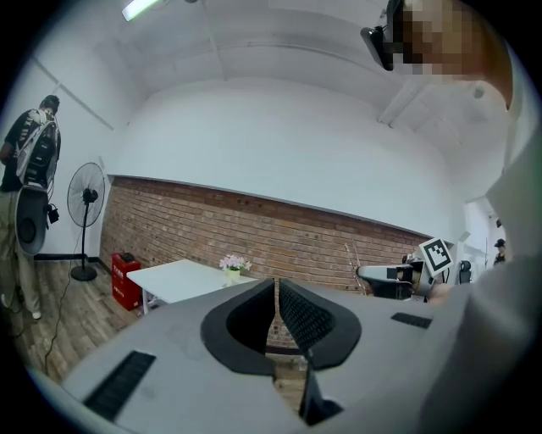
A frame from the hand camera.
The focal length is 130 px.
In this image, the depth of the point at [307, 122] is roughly 1071 millimetres.
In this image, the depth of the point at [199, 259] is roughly 1005 millimetres.
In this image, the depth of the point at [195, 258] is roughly 1006 millimetres.
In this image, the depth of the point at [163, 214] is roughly 1059 millimetres.
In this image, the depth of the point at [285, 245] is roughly 1041 millimetres.
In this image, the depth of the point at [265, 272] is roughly 1002 millimetres.
